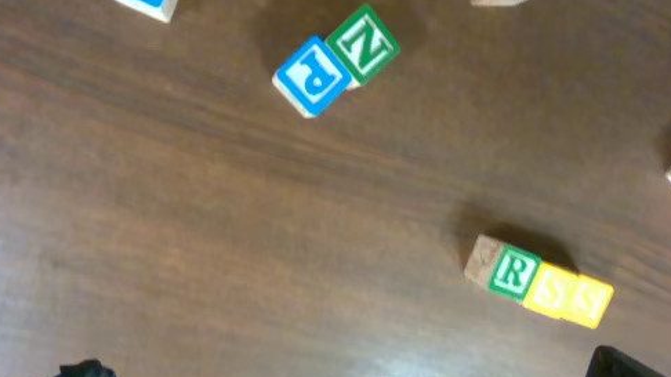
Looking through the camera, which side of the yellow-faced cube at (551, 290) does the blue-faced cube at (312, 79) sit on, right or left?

Left

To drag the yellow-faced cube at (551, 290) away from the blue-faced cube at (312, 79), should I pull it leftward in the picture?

No

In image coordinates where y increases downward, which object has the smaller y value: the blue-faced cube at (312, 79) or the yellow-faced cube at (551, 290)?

The blue-faced cube

